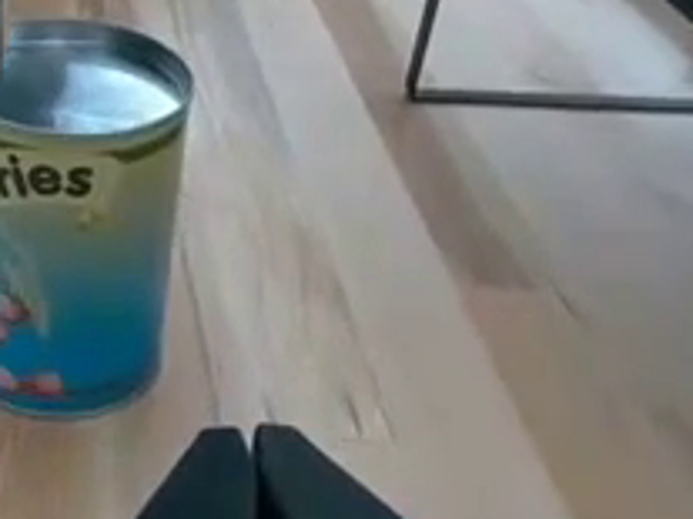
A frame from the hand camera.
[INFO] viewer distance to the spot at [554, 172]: 51.2 centimeters
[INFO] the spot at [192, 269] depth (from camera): 40.0 centimeters
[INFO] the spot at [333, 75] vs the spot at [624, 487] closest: the spot at [624, 487]
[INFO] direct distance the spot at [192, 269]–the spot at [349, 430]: 9.3 centimeters
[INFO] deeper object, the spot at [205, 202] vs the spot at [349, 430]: the spot at [205, 202]
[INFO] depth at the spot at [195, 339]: 36.7 centimeters
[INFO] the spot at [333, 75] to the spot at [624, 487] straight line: 27.4 centimeters
